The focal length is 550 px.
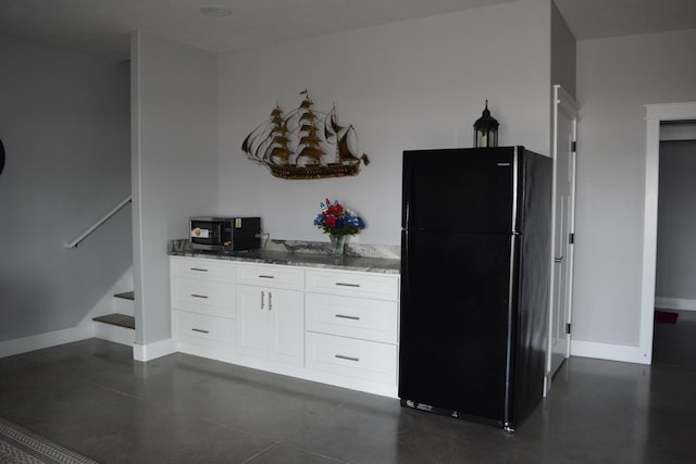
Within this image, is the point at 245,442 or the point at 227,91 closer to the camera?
the point at 245,442

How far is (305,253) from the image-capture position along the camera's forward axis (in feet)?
15.0

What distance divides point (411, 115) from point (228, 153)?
1838 mm

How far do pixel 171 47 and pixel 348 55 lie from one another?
151cm

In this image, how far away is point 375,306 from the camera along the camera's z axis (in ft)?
11.9

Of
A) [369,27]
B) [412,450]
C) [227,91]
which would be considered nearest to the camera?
[412,450]

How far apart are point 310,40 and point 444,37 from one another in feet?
3.82

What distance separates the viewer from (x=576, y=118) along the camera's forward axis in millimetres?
4520

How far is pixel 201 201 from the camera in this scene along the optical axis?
492cm

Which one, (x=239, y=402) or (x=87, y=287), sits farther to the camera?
(x=87, y=287)

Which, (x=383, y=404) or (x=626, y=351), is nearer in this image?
(x=383, y=404)

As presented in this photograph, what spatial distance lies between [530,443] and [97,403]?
2.65 m

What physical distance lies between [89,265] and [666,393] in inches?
192

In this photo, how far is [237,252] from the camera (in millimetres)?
4504

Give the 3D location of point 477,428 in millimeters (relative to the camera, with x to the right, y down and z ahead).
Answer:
(749, 1135, 3168)

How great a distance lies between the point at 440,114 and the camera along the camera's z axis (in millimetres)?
3949

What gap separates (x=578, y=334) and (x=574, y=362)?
1.00 feet

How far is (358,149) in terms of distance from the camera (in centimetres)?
431

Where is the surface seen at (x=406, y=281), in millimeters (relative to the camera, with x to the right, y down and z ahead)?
(357, 307, 3373)

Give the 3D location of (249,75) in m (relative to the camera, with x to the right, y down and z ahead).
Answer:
(-0.87, -1.38, 4.85)

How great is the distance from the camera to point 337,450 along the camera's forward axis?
288cm

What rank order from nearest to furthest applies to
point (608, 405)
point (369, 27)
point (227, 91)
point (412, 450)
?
point (412, 450) < point (608, 405) < point (369, 27) < point (227, 91)

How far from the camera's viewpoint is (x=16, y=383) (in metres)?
3.88
